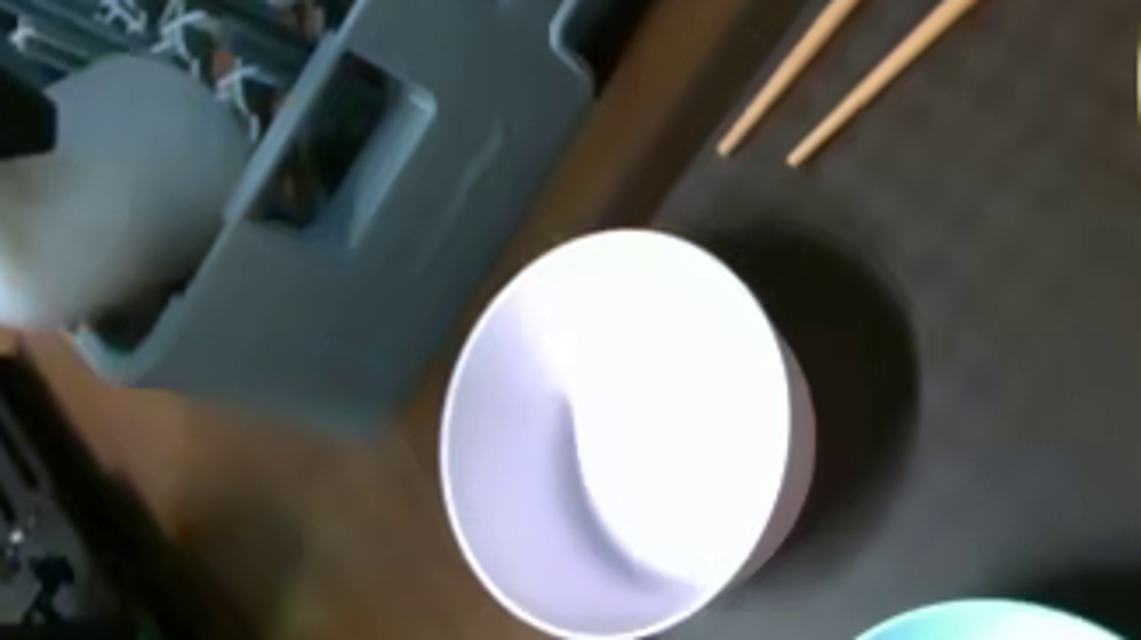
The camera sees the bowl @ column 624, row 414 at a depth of 37.2 cm.
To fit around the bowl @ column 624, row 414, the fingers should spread 11.5 cm.
